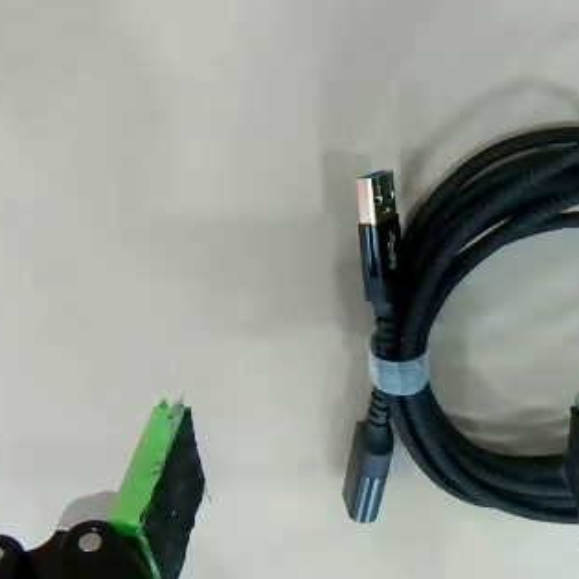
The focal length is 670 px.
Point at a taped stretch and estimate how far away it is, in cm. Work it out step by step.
Pixel: (396, 375)
Endpoints: (369, 373), (428, 375)
Span in pixels = √((428 − 369)² + (375 − 373)²) = 59 px
Physical span ≈ 1.6 cm
Depth = focal length × physical span / span in pixels = 670 × 1.6 / 59 = 18.2 cm
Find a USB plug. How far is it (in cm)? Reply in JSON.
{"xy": [377, 206], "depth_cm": 16.9}
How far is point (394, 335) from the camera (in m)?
0.18
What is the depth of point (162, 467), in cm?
11.5
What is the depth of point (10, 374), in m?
0.20
